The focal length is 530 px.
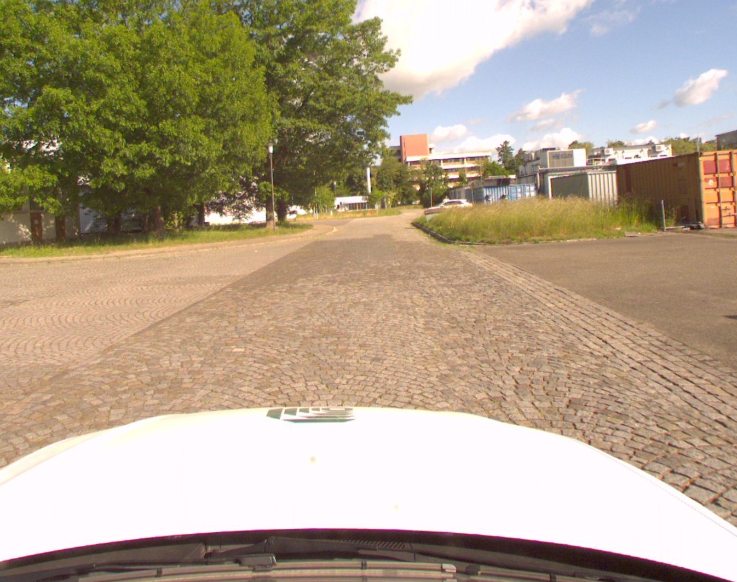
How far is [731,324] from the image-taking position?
6.50 meters

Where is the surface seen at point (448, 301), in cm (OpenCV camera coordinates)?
(115, 12, 834)

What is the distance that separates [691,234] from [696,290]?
9.88 m

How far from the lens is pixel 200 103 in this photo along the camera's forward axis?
77.1 feet

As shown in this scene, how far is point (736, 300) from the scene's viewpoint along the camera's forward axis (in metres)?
7.65

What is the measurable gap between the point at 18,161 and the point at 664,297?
26.6m

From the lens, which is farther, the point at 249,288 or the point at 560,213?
the point at 560,213

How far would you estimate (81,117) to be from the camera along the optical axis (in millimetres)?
18014

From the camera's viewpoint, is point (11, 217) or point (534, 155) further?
point (534, 155)

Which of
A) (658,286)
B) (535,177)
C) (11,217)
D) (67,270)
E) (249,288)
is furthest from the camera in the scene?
(535,177)

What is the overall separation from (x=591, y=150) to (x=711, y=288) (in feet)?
179

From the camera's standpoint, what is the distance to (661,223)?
19827 mm

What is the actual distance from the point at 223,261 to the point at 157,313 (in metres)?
8.31

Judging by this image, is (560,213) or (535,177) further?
(535,177)

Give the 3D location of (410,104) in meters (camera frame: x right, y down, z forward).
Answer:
(2.50, -11.52, 32.52)

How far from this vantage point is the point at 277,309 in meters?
7.89

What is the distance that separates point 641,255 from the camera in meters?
12.8

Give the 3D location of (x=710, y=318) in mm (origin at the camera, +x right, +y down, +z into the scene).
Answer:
(3867, 253, 6775)

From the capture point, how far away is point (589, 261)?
40.3ft

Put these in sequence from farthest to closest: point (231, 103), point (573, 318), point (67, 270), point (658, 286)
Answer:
point (231, 103) > point (67, 270) > point (658, 286) > point (573, 318)

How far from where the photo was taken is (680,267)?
10588 millimetres

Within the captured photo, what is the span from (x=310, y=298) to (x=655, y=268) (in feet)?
21.3

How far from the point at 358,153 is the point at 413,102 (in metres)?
5.32
